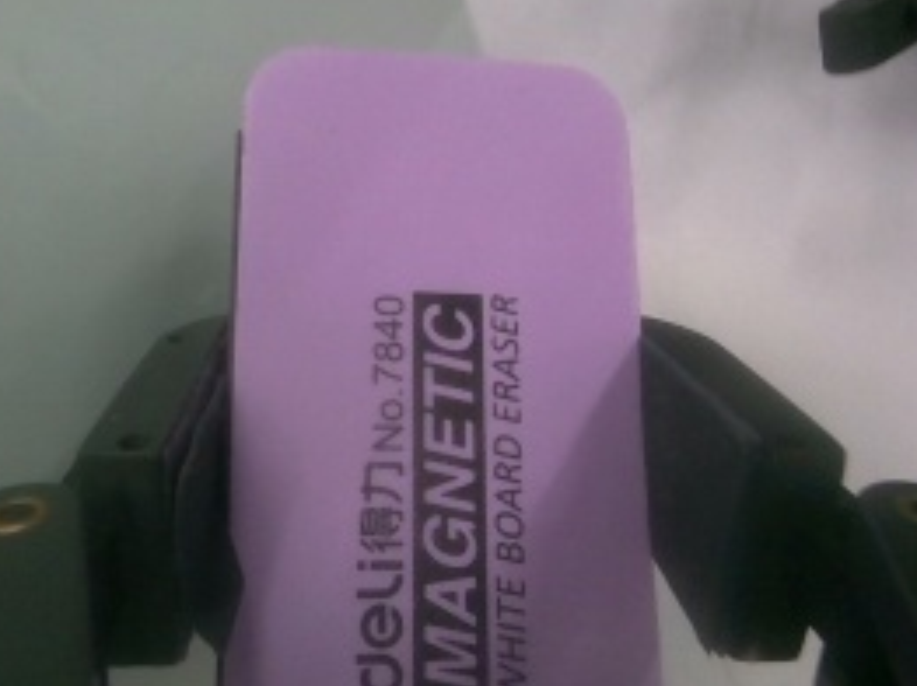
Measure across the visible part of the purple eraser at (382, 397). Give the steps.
True size ~ 4.5 cm
Edge pixels: (232, 397), (638, 397)
Size in the image = 638 - 232 = 406 px
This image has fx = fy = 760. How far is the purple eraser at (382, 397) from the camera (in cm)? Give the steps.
Depth = focal length * true size / size in the image = 760 * 4.5 / 406 = 8.4 cm
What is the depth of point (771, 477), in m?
0.063
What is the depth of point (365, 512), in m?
0.078
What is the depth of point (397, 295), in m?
0.084
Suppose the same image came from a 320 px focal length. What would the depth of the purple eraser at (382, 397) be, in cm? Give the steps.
Depth = focal length * true size / size in the image = 320 * 4.5 / 406 = 3.5 cm
